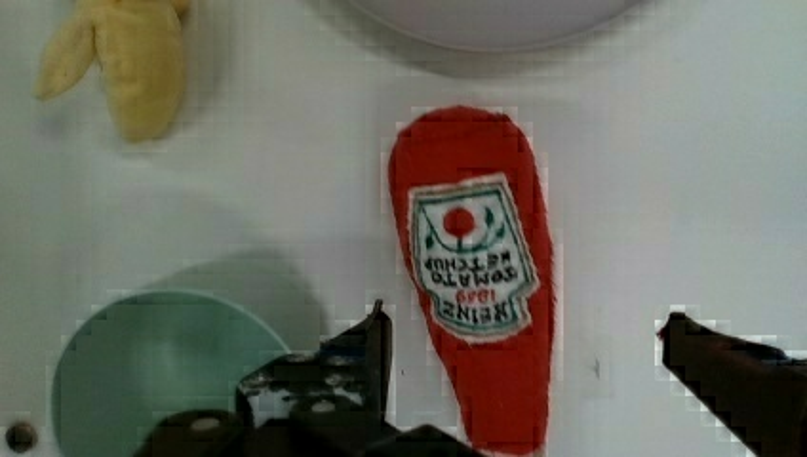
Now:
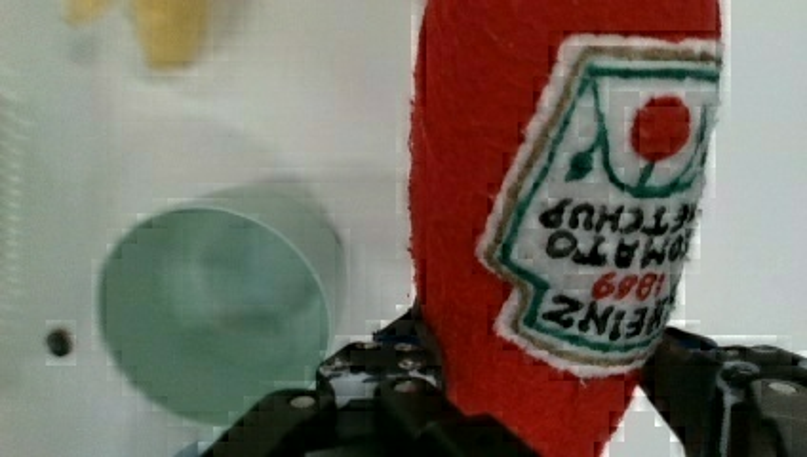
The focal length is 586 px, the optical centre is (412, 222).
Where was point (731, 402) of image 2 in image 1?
on the gripper
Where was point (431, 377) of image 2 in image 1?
on the gripper
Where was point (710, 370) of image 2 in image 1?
on the gripper
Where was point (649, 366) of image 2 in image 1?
on the gripper
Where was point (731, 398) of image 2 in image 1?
on the gripper
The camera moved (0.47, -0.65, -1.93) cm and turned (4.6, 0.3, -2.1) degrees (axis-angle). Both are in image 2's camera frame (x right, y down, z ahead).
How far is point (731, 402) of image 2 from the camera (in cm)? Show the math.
In image 1: it moves with the camera, so can't triangulate
Estimated depth ≈ 11.5 cm
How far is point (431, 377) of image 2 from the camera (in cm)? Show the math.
In image 1: it moves with the camera, so can't triangulate
Estimated depth ≈ 11.7 cm
